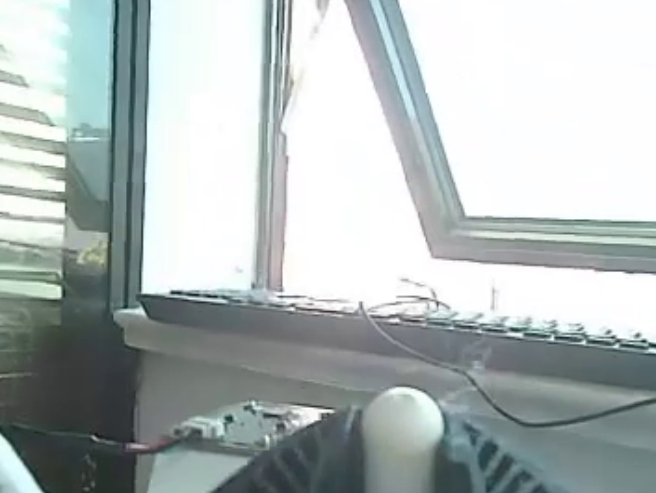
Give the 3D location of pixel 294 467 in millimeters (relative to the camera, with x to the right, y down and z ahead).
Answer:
(-4, 29, 111)

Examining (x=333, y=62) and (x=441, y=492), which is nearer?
(x=441, y=492)

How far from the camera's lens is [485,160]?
1017mm

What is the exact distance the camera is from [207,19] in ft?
2.85

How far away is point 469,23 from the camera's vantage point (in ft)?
3.10

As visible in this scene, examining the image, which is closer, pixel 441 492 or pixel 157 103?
pixel 441 492

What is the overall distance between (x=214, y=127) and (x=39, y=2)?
7.25 inches

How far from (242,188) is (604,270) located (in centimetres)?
41.9

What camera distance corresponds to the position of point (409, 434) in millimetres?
123

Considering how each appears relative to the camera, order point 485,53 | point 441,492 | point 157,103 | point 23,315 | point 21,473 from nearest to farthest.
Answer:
point 441,492, point 21,473, point 23,315, point 157,103, point 485,53

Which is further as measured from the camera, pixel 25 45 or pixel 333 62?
pixel 333 62

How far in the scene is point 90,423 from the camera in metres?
0.79

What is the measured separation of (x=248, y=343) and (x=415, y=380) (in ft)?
0.53

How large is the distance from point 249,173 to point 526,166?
0.33m

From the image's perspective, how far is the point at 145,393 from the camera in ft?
2.56

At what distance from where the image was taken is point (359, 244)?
101.3cm

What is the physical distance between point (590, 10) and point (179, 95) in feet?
1.38

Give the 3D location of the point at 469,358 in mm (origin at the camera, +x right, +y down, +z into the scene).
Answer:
(87, 70, 513)

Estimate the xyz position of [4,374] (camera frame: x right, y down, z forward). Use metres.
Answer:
(-0.265, 0.107, 0.740)

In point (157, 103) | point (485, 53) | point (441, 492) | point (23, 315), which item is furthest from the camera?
point (485, 53)

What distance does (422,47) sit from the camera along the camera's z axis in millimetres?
1001

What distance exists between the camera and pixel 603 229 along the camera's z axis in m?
0.94

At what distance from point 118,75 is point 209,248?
178mm
